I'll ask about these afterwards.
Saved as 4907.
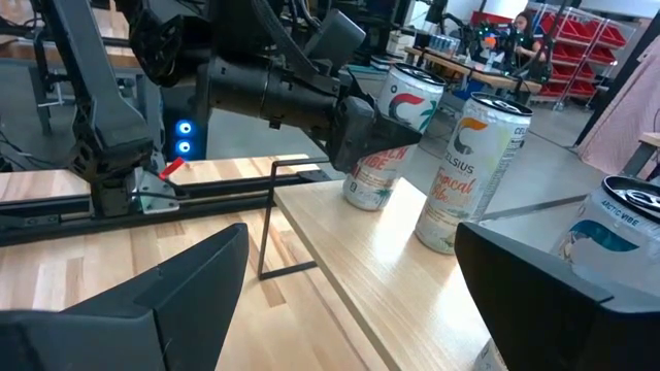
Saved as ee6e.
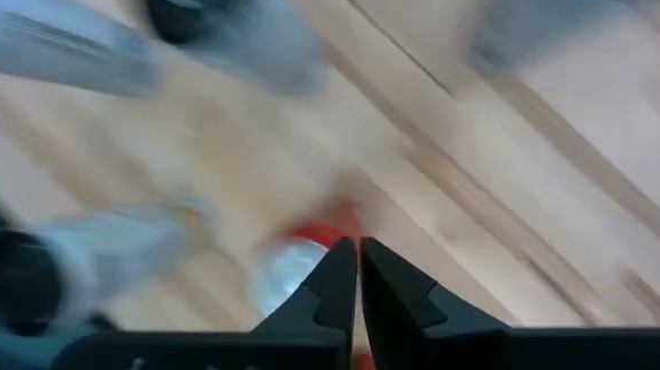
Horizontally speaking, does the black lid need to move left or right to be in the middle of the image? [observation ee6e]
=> Right.
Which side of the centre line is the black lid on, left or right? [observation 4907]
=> Right.
